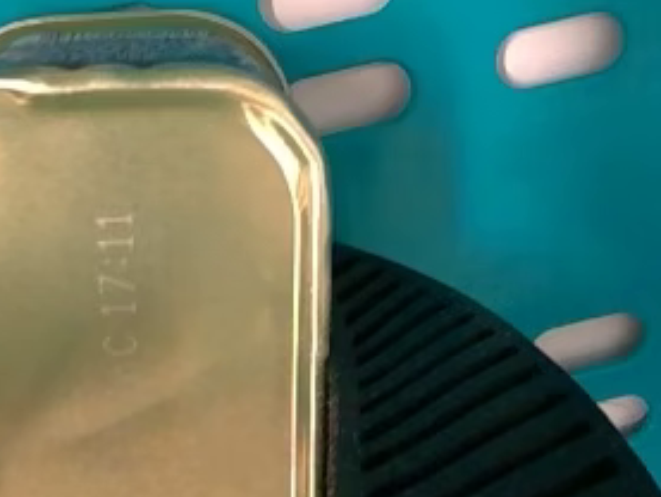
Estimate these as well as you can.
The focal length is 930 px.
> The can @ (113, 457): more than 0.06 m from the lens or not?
Yes
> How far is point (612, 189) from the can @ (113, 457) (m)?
Roughly 0.102 m
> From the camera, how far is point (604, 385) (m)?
Roughly 0.183 m
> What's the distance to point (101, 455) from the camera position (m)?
Roughly 0.105 m
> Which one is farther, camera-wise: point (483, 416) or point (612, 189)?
Point (612, 189)
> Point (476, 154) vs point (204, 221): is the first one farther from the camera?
Yes
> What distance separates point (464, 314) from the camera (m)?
Roughly 0.114 m
